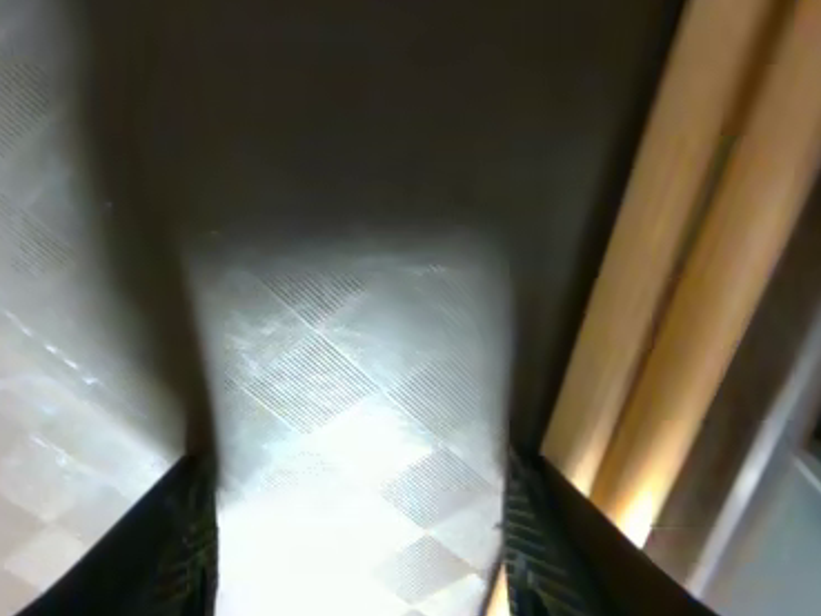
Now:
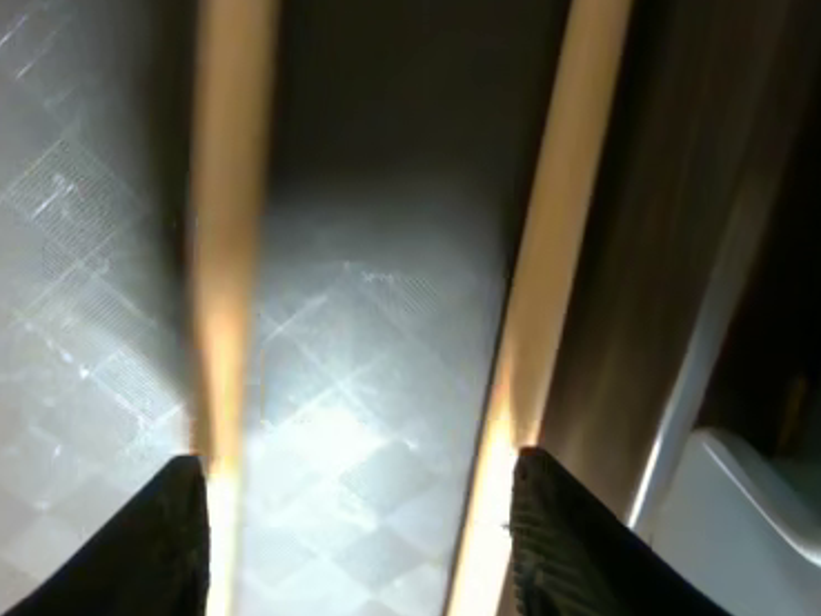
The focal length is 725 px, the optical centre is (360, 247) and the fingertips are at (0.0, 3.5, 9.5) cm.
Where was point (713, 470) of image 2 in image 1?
[811, 492]
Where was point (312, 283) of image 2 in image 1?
[351, 280]
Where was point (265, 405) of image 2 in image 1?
[294, 410]
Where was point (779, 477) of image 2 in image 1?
out of view
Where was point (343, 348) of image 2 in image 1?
[389, 351]
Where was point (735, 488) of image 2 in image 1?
out of view
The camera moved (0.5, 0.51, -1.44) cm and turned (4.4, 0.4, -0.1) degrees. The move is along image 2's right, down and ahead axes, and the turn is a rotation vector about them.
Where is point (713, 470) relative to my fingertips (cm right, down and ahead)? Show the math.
Same point in image 1: (811, 492)
Lens distortion: small
Without the rotation = (811, 492) rotated by (-4.4, -0.4, 0.1) degrees = (817, 555)
Parallax in x = 817 − 713 = 104 px
Pixels from centre = 817 − 360 = 457 px
Depth = (focal length × move right − pixels from centre × move ahead) / parallax = (725 × 0.5 − 457 × (-1.44)) / 104 = (362.5 − (-658.08)) / 104 = 1020.58 / 104 = 9.8 cm
Right of the camera = (x − centre x) × depth / focal length = (713 − 360) × 9.8 / 725 = 4.8 cm
Down from the camera = (y − centre y) × depth / focal length = (470 − 247) × 9.8 / 725 = 3.0 cm
Offset = (right, down, depth) − fingertips = (4.8, 3.0, 9.8) − (0.0, 3.5, 9.5) = (4.8, -0.5, 0.3) cm
Would the fingertips close on that exact spot? maybe
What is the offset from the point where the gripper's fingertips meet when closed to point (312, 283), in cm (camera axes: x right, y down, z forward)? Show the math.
Same point in image 1: (351, 280)
Lens distortion: small
Without the rotation = (351, 280) rotated by (-4.4, -0.4, 0.1) degrees = (346, 336)
Parallax in y = 336 − 283 = 53 px
Pixels from centre = 336 − 247 = 89 px
Depth = (focal length × move down − pixels from centre × move ahead) / parallax = (725 × 0.51 − 89 × (-1.44)) / 53 = (369.75 − (-128.16)) / 53 = 497.91 / 53 = 9.4 cm
Right of the camera = (x − centre x) × depth / focal length = (312 − 360) × 9.4 / 725 = -0.6 cm
Down from the camera = (y − centre y) × depth / focal length = (283 − 247) × 9.4 / 725 = 0.5 cm
Offset = (right, down, depth) − fingertips = (-0.6, 0.5, 9.4) − (0.0, 3.5, 9.5) = (-0.6, -3.0, -0.1) cm
Would the fingertips close on that exact spot? no
